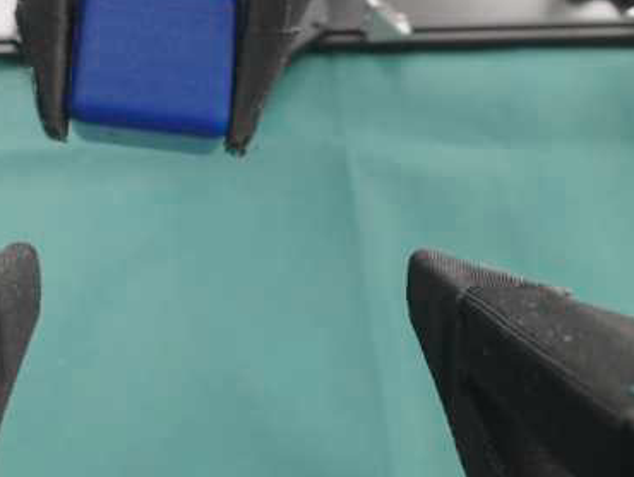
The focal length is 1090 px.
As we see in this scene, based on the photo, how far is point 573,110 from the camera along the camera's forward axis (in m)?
0.674

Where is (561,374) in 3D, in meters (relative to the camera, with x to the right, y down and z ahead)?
(0.025, 0.014, 0.113)

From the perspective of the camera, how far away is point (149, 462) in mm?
493

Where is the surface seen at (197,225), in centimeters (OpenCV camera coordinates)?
(-6.5, -0.7, 59.2)

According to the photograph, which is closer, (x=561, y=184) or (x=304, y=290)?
(x=304, y=290)

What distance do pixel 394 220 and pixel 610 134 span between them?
15.2 cm

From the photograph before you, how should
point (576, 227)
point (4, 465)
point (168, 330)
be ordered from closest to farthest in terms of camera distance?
point (4, 465) → point (168, 330) → point (576, 227)

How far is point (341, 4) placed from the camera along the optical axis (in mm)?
737

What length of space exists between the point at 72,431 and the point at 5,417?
0.033 meters

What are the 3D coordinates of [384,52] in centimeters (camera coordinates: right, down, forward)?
(4.3, -11.8, 69.8)

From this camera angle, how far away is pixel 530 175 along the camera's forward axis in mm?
634

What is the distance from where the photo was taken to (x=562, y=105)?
0.675 meters

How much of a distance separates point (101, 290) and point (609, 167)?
299 millimetres

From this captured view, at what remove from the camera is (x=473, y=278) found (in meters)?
0.146

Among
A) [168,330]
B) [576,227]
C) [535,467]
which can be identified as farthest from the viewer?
[576,227]

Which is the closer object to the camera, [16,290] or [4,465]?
[16,290]

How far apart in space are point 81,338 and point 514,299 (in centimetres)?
42.7

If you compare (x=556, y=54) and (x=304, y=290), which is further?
(x=556, y=54)

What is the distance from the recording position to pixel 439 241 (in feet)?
1.956

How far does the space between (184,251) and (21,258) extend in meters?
0.429

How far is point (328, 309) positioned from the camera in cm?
55.9

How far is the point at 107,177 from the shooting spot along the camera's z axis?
611 mm
